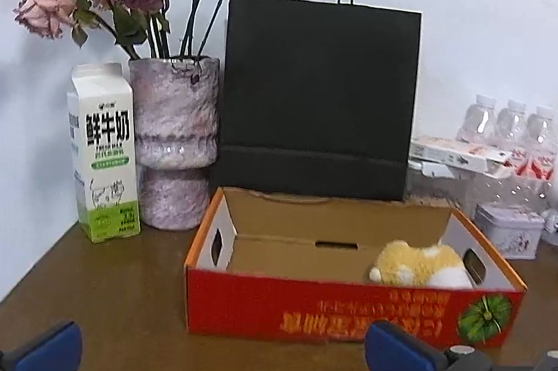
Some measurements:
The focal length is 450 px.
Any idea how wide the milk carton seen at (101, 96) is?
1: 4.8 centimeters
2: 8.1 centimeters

2

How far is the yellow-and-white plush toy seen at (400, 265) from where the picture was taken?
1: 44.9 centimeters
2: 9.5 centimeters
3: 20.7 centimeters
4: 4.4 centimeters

1

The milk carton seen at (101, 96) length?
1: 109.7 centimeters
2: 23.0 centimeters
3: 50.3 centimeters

2

